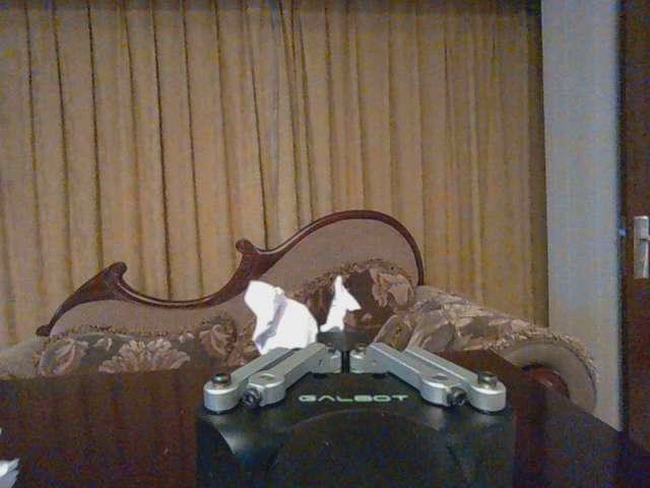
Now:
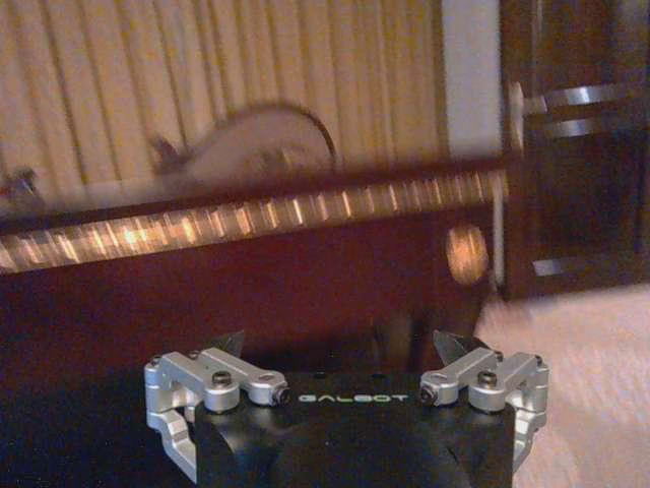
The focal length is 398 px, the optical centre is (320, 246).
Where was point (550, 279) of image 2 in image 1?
out of view
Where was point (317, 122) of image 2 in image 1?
[405, 232]
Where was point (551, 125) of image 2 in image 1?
out of view
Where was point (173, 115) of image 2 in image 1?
[259, 209]
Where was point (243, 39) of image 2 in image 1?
[334, 140]
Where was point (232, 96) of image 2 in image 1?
[317, 193]
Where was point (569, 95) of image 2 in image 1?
out of view
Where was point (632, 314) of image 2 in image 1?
out of view
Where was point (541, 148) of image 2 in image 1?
out of view
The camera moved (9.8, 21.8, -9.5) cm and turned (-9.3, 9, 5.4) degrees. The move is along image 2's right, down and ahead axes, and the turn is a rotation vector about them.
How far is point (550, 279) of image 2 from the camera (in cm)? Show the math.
Match in image 1: out of view, so can't triangulate
Depth by eye ≈ 191.5 cm
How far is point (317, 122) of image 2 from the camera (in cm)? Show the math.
Match in image 1: (405, 232)
Lens distortion: small
Corrected for the turn = (405, 232) rotated by (9.3, -9, -5.4) degrees = (338, 162)
Parallax in y = 162 − 122 = 40 px
Pixels from centre = 162 − 246 = -84 px
Depth = (focal length × move down − pixels from centre × move ahead) / parallax = (398 × 21.8 − (-84) × (-9.5)) / 40 = (8676.4 − 798) / 40 = 7878.4 / 40 = 197.0 cm
